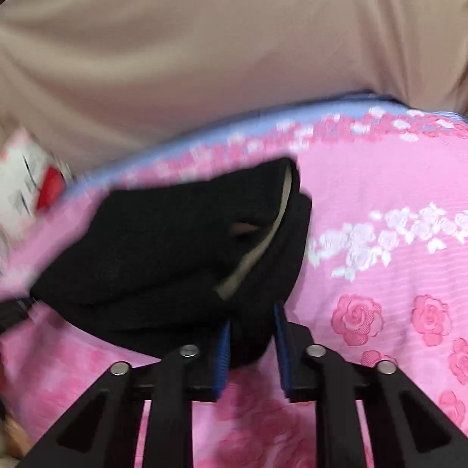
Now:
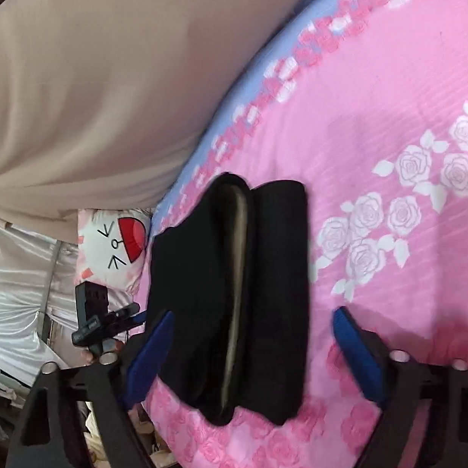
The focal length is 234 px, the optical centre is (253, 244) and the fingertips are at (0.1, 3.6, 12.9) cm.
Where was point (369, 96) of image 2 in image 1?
[372, 176]
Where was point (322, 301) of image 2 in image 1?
[324, 279]
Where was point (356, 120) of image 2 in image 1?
[359, 184]
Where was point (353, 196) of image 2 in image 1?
[353, 221]
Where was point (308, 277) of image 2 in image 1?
[308, 262]
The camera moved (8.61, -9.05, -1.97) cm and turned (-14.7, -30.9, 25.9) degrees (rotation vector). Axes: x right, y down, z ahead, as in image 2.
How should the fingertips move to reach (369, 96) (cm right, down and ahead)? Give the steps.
Match in image 1: (372, 176)
Lens distortion: large, but it has little effect on this depth
Without the rotation = (372, 176) rotated by (14.7, 30.9, -25.9) degrees = (562, -107)
Parallax in y = -107 - 96 = -203 px
Pixels from centre = -107 - 244 = -351 px
Depth = (focal length × move down - pixels from centre × move ahead) / parallax = (234 × (-9.05) - (-351) × (-1.97)) / (-203) = (-2117.7 - 691.47) / (-203) = -2809.17 / (-203) = 13.8 cm
Right of the camera ≈ 9.1 cm
Down from the camera ≈ -11.6 cm
Offset = (right, down, depth) - fingertips = (9.1, -11.6, 13.8) - (0.1, 3.6, 12.9) = (9.0, -15.2, 0.9) cm
Would the fingertips close on that exact spot? no
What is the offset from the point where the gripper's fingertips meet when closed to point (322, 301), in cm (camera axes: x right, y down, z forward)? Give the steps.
Match in image 1: (324, 279)
Lens distortion: small
Without the rotation = (324, 279) rotated by (14.7, 30.9, -25.9) degrees = (506, 133)
Parallax in x = 506 - 322 = 184 px
Pixels from centre = 506 - 253 = 253 px
Depth = (focal length × move right - pixels from centre × move ahead) / parallax = (234 × 8.61 - 253 × (-1.97)) / 184 = (2014.74 - (-498.41)) / 184 = 2513.15 / 184 = 13.7 cm
Right of the camera ≈ 4.3 cm
Down from the camera ≈ 3.5 cm
Offset = (right, down, depth) - fingertips = (4.3, 3.5, 13.7) - (0.1, 3.6, 12.9) = (4.2, -0.1, 0.8) cm
Would the fingertips close on that exact spot? maybe
